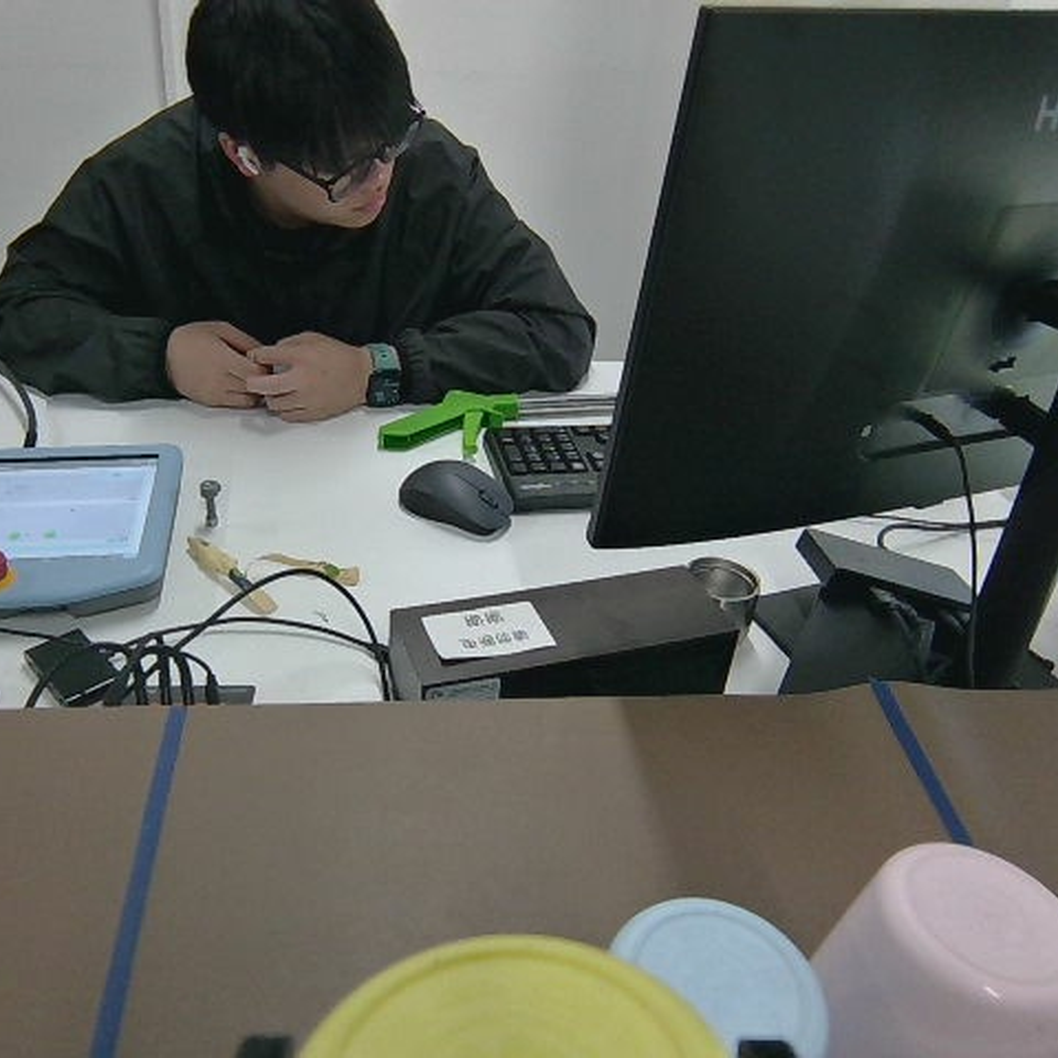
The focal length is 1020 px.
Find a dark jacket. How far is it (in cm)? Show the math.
Location: (150, 243)
Edge pixels: (10, 249), (550, 253)
Apparent span = √((550 - 10)² + (253 - 249)²) = 540 px
True span ≈ 61.9 cm
Distance = focal length × true span / apparent span = 1020 × 61.9 / 540 = 116.9 cm
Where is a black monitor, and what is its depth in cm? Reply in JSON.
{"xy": [895, 186], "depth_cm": 54.5}
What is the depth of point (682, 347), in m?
0.568
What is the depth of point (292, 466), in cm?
98.7
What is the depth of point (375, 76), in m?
0.947
